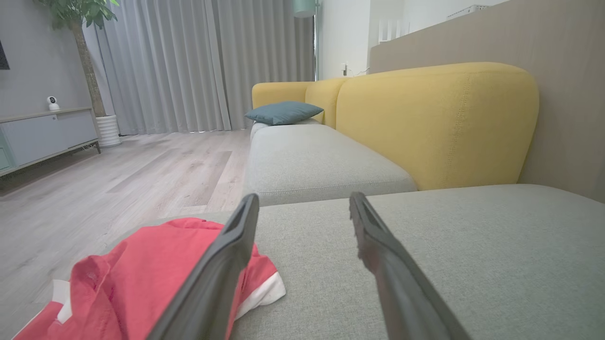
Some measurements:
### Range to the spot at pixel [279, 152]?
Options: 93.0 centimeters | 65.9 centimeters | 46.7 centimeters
93.0 centimeters

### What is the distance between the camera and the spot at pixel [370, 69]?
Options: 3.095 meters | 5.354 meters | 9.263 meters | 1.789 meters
1.789 meters

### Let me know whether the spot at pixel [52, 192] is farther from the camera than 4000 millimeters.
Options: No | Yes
No

